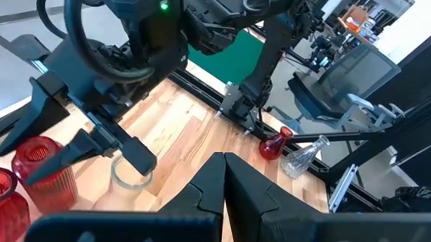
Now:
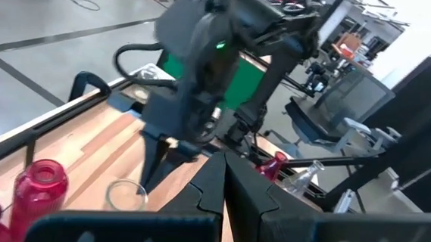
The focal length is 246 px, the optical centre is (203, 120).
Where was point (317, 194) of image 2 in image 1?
[321, 169]
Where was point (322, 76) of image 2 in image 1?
[328, 51]
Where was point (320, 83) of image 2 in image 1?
[325, 58]
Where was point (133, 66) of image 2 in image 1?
hidden
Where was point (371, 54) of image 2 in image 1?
[378, 28]
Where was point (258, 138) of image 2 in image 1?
[263, 113]
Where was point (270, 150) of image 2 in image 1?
[275, 126]
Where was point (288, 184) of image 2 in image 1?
[293, 159]
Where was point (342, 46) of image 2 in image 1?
[348, 20]
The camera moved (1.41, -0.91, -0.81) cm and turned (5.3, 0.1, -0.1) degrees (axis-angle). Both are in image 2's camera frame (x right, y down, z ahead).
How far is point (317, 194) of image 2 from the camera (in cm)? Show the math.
Same point in image 1: (321, 169)
Lens distortion: small
With the camera's turn undone = (321, 169) rotated by (-5.3, -0.1, 0.1) degrees = (323, 193)
Disparity in x = 323 - 317 = 6 px, too small to triangulate
Depth by eye ~ 78.7 cm
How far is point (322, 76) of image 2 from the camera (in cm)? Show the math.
Same point in image 1: (328, 51)
Lens distortion: small
With the camera's turn undone = (328, 51) rotated by (-5.3, -0.1, 0.1) degrees = (325, 75)
Disparity in x = 325 - 322 = 3 px, too small to triangulate
Depth by eye ~ 162.2 cm
